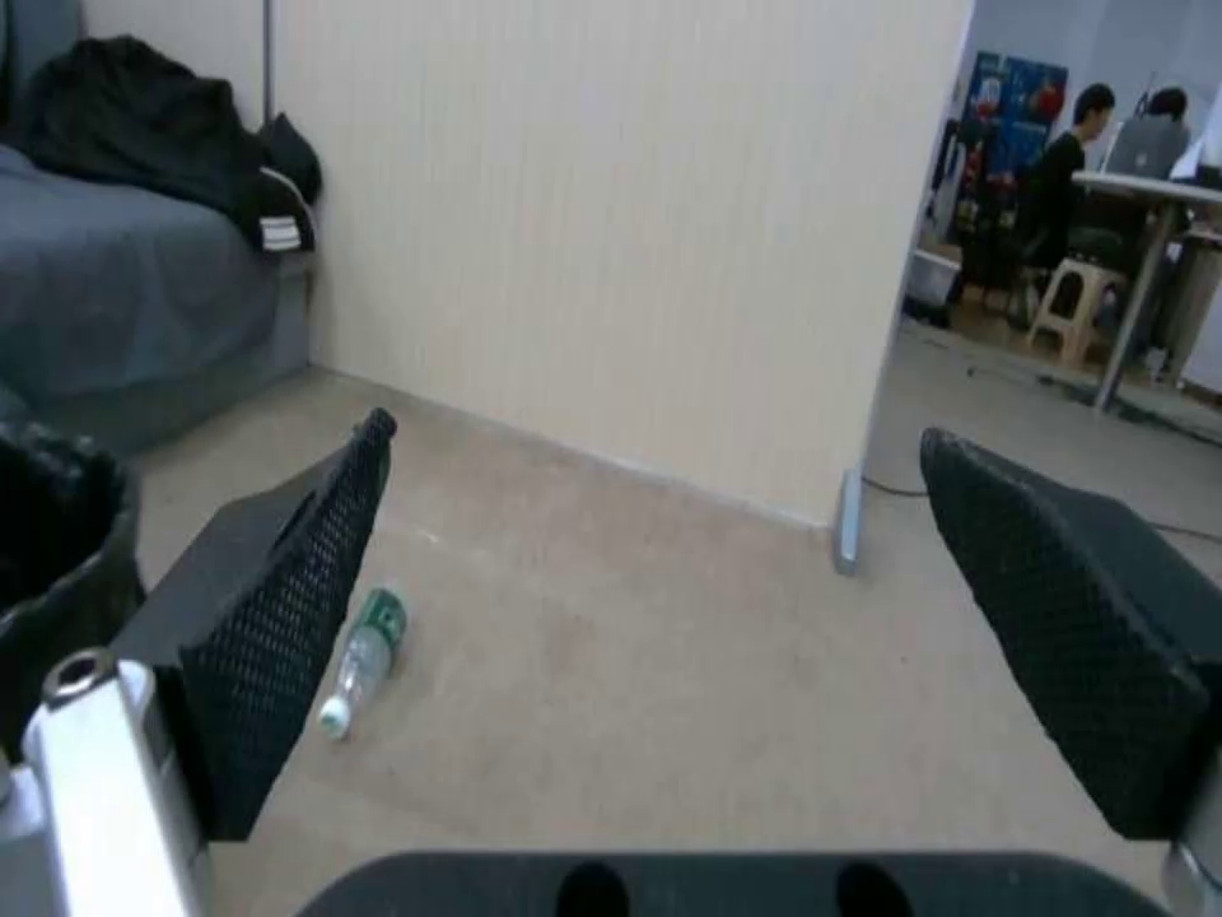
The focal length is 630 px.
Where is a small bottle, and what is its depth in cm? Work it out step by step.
Position in the image: (379, 628)
Edges: (342, 656), (385, 675)
Span in pixels = sqrt((385 - 342)^2 + (675 - 656)^2) = 47 px
Physical span ≈ 5.0 cm
Distance = focal length * physical span / span in pixels = 630 * 5.0 / 47 = 67.0 cm
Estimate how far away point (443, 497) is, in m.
1.080
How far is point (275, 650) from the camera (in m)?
0.084
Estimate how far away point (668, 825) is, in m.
0.656
